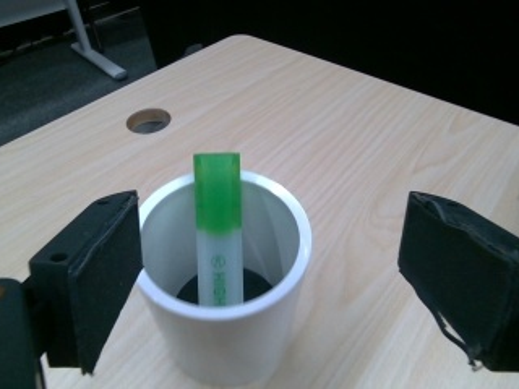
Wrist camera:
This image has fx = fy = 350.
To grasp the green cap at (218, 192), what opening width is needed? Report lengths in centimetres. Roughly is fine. 2cm
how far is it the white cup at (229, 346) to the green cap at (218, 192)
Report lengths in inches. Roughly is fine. 3in
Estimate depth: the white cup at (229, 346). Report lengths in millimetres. 157mm
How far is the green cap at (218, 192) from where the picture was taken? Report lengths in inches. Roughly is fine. 7in
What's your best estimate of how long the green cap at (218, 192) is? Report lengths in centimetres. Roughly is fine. 4cm
